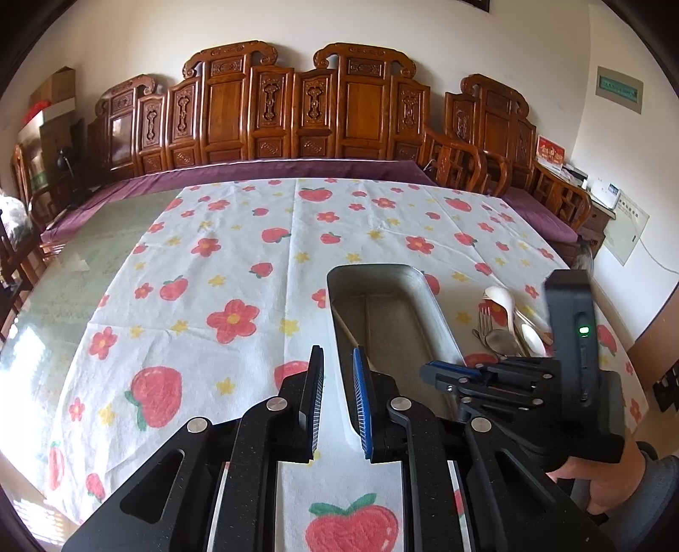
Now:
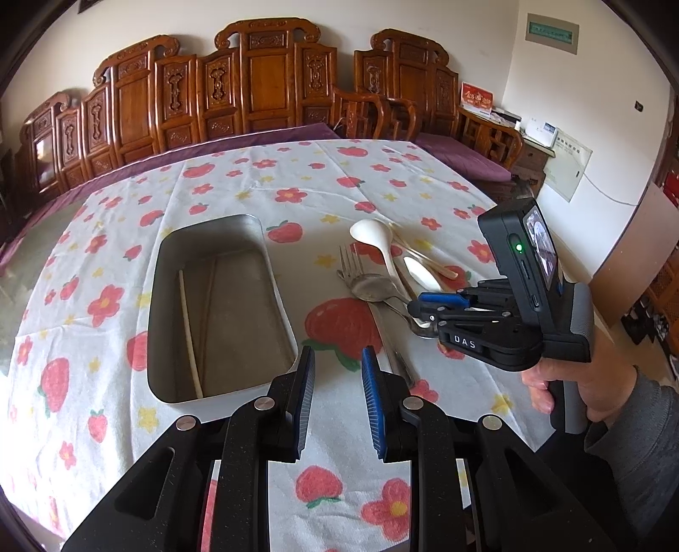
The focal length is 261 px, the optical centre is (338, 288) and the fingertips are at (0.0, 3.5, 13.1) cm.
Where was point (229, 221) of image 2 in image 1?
[391, 268]
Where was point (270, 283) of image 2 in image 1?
[424, 334]
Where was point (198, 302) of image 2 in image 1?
[361, 341]
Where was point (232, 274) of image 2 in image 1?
[388, 318]
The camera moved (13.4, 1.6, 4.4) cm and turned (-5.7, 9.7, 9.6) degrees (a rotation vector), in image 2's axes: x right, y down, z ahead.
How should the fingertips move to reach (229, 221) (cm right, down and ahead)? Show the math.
Match in image 1: (391, 268)
Lens distortion: too large to triangulate
Depth by eye: about 28.3 cm
Right of the camera: about -13.0 cm
Down from the camera: about -7.9 cm
Offset = (right, down, depth) - fingertips = (-13.0, -7.9, 28.3) - (0.0, 3.5, 13.1) = (-13.0, -11.4, 15.2) cm
Would the fingertips close on that exact spot? no
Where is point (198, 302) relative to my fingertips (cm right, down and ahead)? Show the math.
Match in image 1: (361, 341)
Lens distortion: too large to triangulate
Depth by eye: about 26.0 cm
Right of the camera: about -15.6 cm
Down from the camera: about 1.5 cm
Offset = (right, down, depth) - fingertips = (-15.6, 1.5, 26.0) - (0.0, 3.5, 13.1) = (-15.6, -2.0, 12.9) cm
Would the fingertips close on that exact spot? no
